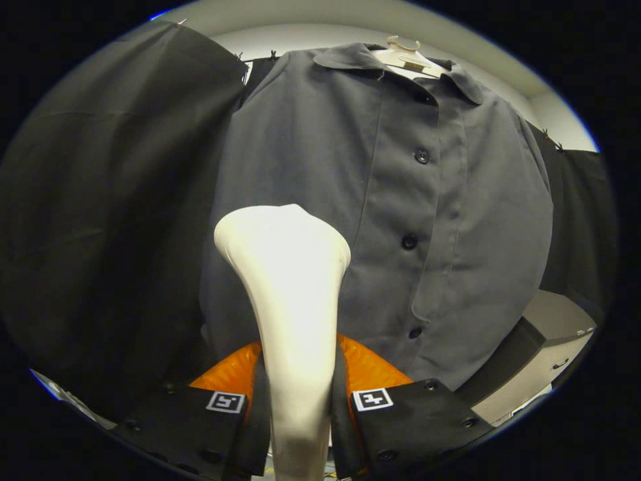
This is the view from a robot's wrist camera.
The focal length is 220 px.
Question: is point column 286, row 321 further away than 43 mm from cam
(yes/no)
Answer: yes

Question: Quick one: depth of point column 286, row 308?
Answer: 109 mm

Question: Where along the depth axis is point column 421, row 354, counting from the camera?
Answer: 209 mm

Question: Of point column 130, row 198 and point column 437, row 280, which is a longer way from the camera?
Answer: point column 130, row 198

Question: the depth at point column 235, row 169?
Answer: 213 mm

